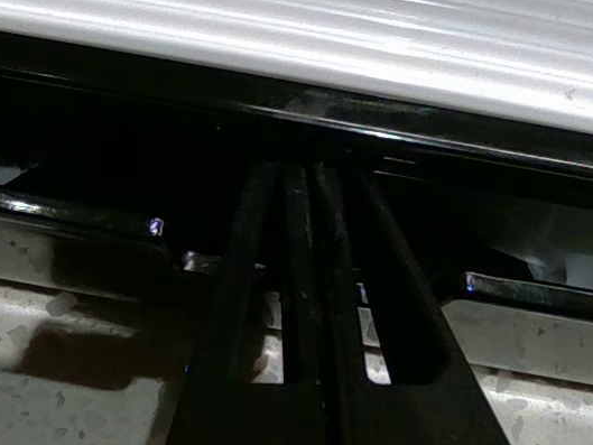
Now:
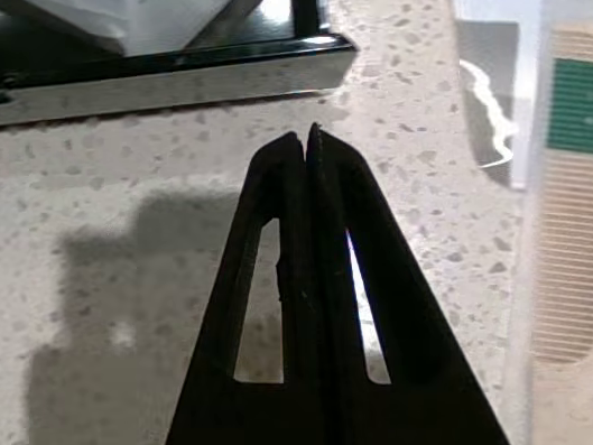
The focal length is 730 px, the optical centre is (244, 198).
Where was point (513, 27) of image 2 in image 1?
out of view
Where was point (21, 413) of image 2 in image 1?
out of view
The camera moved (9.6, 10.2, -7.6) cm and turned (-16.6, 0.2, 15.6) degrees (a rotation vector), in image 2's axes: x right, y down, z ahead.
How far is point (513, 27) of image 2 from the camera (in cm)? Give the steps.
In image 1: out of view, so can't triangulate
Estimated depth ≈ 22.7 cm
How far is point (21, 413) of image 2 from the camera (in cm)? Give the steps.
In image 1: out of view, so can't triangulate
Estimated depth ≈ 21.3 cm
